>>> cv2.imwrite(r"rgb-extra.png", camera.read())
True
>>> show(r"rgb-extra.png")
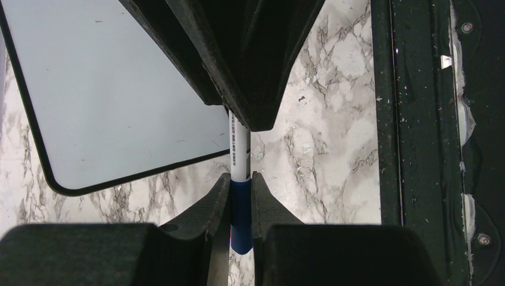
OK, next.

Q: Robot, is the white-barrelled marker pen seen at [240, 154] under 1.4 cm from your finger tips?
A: no
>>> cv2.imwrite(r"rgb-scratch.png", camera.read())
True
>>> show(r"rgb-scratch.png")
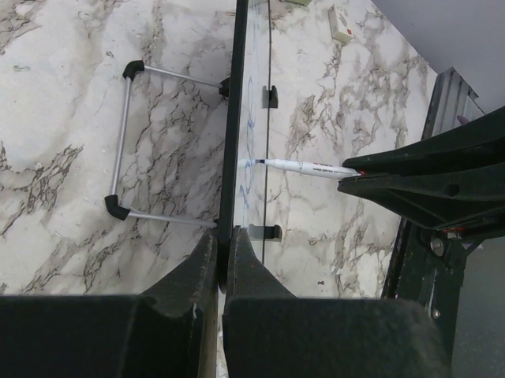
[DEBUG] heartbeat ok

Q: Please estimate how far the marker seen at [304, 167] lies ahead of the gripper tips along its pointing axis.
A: Depth-wise, along the approach, the marker seen at [304, 167] lies in front of the fingers by 10.4 cm.
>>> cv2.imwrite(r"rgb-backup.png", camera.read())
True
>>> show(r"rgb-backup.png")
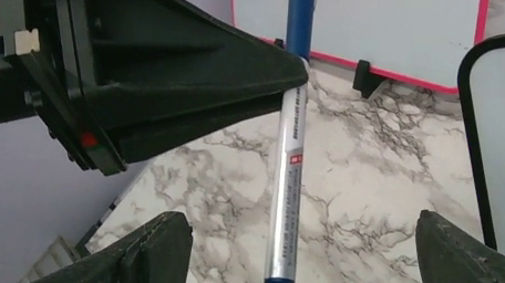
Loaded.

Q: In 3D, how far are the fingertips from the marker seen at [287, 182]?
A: Straight-line range from the fingertips to the marker seen at [287, 182]: 2.7 cm.
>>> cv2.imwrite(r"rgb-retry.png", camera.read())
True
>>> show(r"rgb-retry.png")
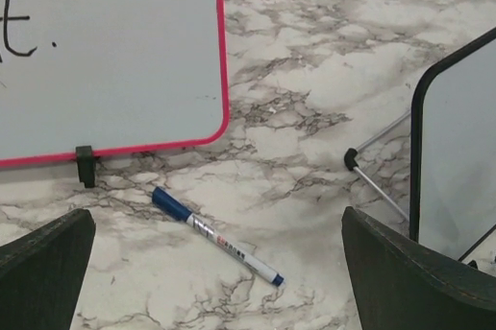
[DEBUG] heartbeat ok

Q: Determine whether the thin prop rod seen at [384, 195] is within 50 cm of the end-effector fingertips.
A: yes
